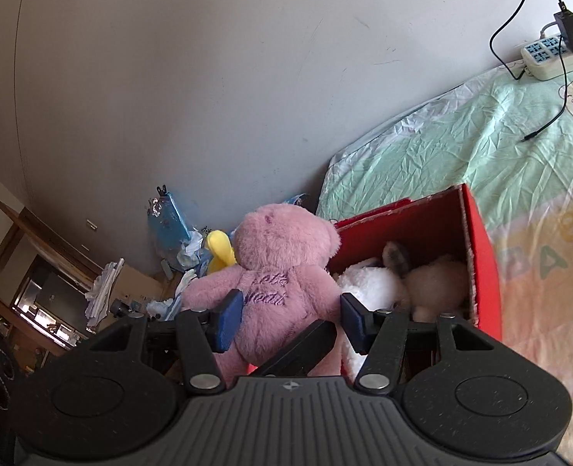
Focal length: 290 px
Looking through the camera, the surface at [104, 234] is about 1.498 metres away.
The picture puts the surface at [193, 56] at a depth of 0.554 metres.
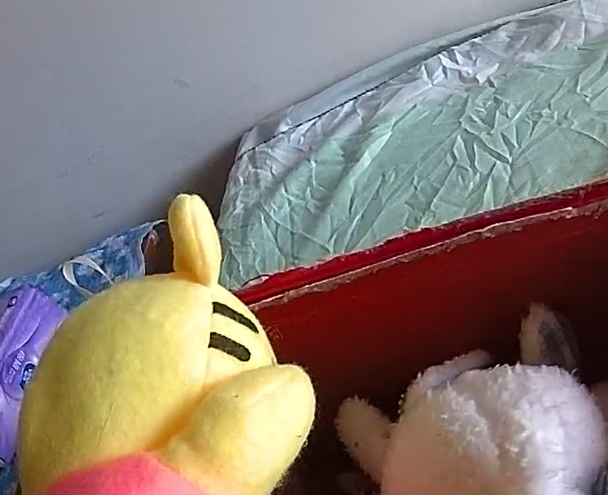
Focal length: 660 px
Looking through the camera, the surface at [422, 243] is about 0.218 metres away.
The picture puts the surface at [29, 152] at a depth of 0.672 metres.
